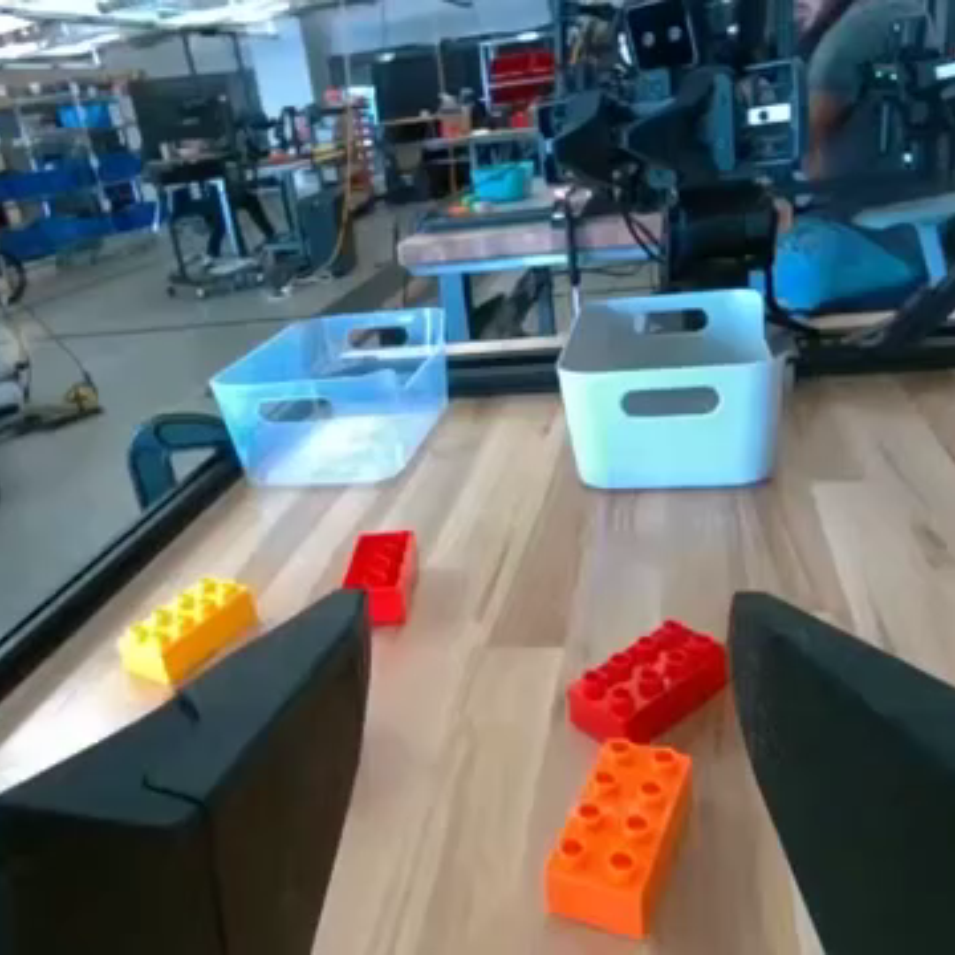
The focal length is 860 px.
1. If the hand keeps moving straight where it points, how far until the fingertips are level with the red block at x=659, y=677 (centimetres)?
Approx. 19.7 centimetres.
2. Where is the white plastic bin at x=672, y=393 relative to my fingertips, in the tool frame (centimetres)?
Move 10.2 centimetres to the right, 7.1 centimetres down and 41.8 centimetres forward.
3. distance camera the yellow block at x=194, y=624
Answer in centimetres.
Looks like 42.8 centimetres.
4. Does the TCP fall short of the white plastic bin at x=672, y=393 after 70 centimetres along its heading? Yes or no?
No.
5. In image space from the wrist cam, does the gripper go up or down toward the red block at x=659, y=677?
The answer is down.
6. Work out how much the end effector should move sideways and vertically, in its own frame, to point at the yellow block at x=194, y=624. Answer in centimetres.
To line the gripper up with the yellow block at x=194, y=624 in its own frame, it should move 15.7 centimetres to the left and 15.6 centimetres down.
